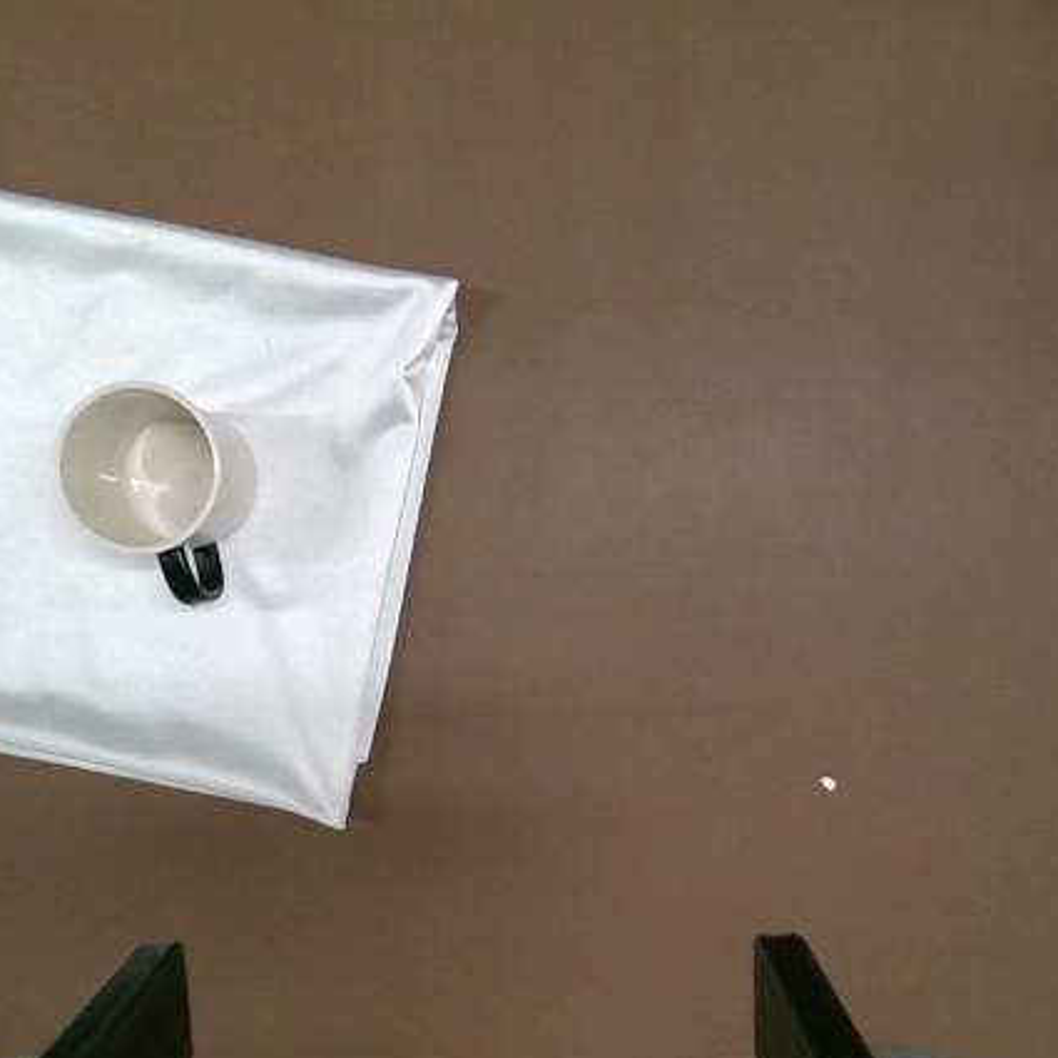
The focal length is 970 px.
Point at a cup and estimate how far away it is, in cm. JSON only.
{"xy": [153, 471], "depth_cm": 61.3}
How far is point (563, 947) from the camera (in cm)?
61.9
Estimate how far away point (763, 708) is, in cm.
61.3
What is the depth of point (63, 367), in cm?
61.3
